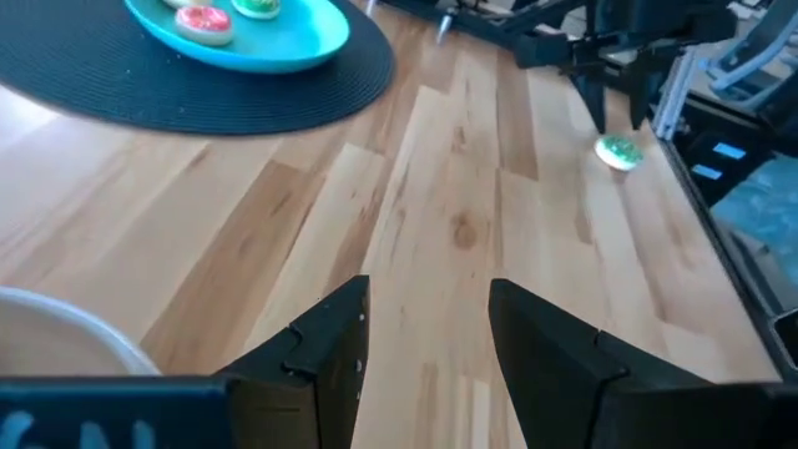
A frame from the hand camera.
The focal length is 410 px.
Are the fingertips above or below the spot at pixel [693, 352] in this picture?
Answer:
above
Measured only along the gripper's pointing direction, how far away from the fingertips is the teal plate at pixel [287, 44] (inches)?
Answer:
13.8 inches
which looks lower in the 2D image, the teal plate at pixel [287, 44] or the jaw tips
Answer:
the jaw tips
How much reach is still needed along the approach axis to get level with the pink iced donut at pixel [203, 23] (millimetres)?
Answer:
297 millimetres
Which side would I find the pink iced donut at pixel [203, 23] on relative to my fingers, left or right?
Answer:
left
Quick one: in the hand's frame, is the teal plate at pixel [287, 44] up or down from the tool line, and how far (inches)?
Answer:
up 3.6 inches
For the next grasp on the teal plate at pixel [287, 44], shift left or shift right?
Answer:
left
